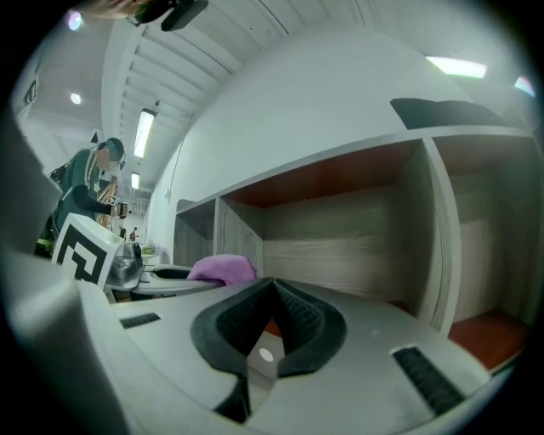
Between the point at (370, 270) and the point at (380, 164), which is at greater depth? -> point at (370, 270)
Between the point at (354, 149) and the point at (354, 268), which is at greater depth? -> point at (354, 268)
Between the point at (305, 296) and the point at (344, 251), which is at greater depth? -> point at (344, 251)
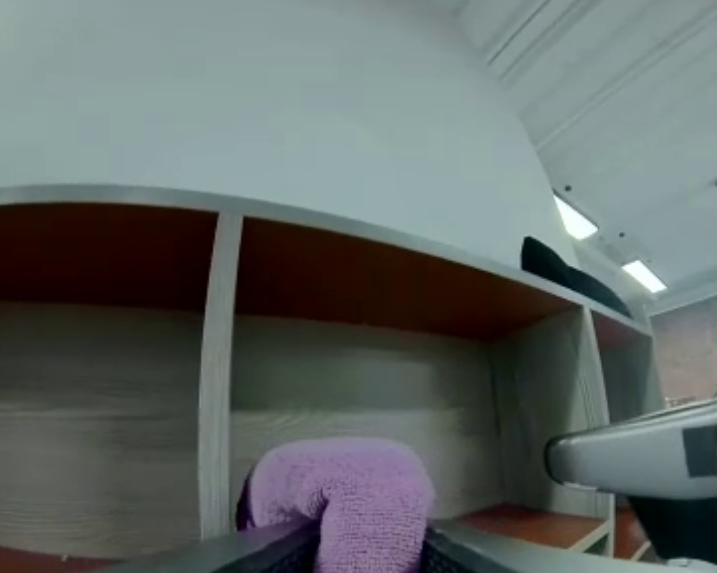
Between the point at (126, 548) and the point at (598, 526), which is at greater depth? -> point at (598, 526)
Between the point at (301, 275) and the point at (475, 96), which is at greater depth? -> point at (475, 96)
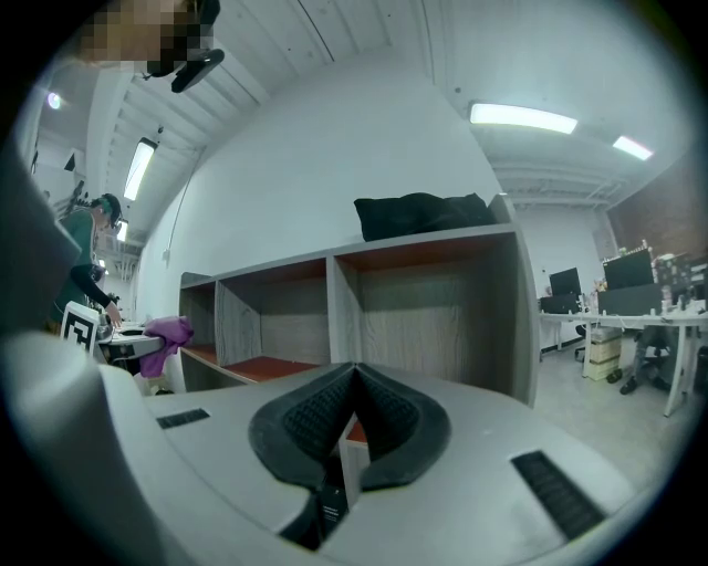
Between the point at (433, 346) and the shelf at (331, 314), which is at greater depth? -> point at (433, 346)
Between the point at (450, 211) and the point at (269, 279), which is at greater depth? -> point at (269, 279)
